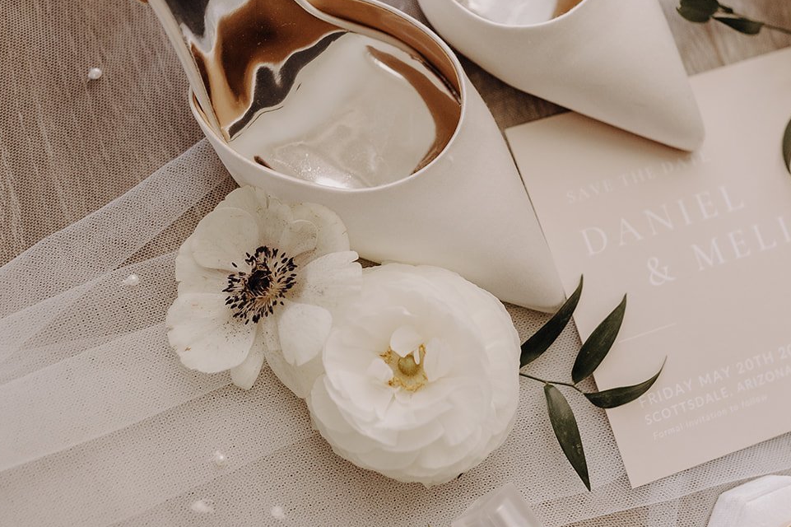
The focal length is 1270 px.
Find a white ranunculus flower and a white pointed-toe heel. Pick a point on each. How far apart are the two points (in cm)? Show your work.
White ranunculus flower: pixel (417, 375), depth ≈ 40.5 cm
White pointed-toe heel: pixel (244, 5), depth ≈ 42.4 cm
Difference across the image ≈ 13.3 cm
Depth difference = 42.4 − 40.5 = 1.9 cm
Straight-line distance = √(difference across the image² + depth difference²) = √(13.3² + 1.9²) = 13.4 cm
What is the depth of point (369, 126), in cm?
43.6
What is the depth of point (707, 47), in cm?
49.0
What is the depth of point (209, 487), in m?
0.424
